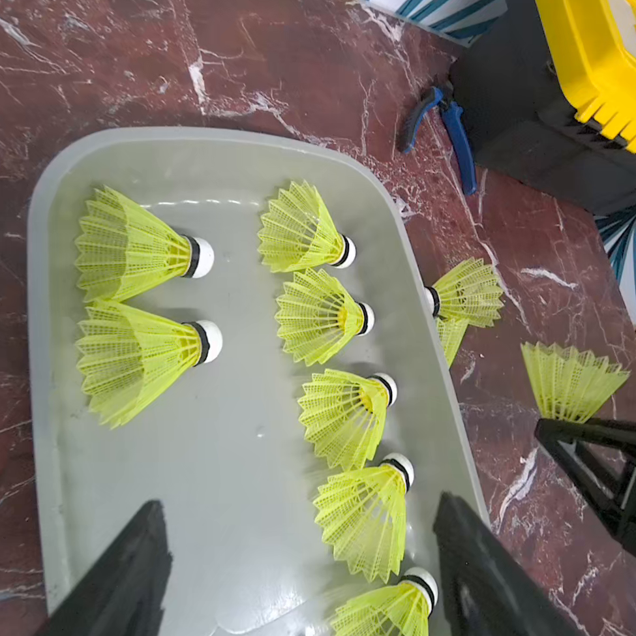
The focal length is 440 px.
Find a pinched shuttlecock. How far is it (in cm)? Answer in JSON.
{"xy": [131, 251], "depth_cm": 23.2}
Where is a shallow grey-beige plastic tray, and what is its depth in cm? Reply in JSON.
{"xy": [214, 453], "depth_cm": 27.8}
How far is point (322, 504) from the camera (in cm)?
30.0
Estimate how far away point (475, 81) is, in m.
0.536
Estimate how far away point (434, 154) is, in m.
0.515
